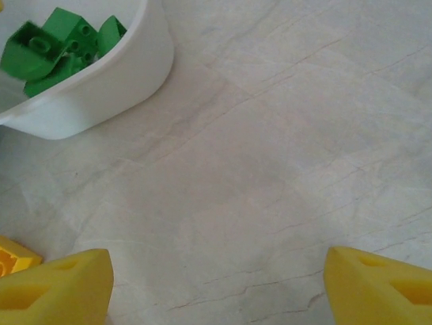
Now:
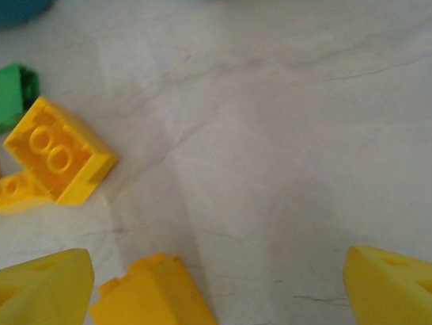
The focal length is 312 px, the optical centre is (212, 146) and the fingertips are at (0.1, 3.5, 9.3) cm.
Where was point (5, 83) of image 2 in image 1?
out of view
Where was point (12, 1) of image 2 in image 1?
out of view
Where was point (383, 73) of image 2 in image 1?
[185, 144]
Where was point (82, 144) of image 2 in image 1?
[10, 255]
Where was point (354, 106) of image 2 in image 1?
[174, 170]
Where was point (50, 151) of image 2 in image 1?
out of view
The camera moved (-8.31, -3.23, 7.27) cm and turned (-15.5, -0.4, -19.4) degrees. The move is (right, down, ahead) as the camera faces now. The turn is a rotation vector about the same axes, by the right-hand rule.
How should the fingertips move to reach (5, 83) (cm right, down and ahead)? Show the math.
Same point in image 1: out of view, so can't triangulate
Estimated depth ≈ 17.6 cm
Right of the camera = (x − centre x) × depth / focal length = (5 − 212) × 17.6 / 312 = -11.7 cm
Down from the camera = (y − centre y) × depth / focal length = (83 − 146) × 17.6 / 312 = -3.6 cm
From the fingertips = (right, down, depth) − fingertips = (-11.7, -3.6, 17.6) − (0.1, 3.5, 9.3) = (-11.8, -7.1, 8.3) cm
Between the fingers? no
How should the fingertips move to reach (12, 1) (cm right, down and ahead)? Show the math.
Same point in image 1: out of view, so can't triangulate
Estimated depth ≈ 18.0 cm
Right of the camera ≈ -11.7 cm
Down from the camera ≈ -8.5 cm
From the fingertips = (right, down, depth) − fingertips = (-11.7, -8.5, 18.0) − (0.1, 3.5, 9.3) = (-11.8, -12.0, 8.7) cm
Between the fingers? no
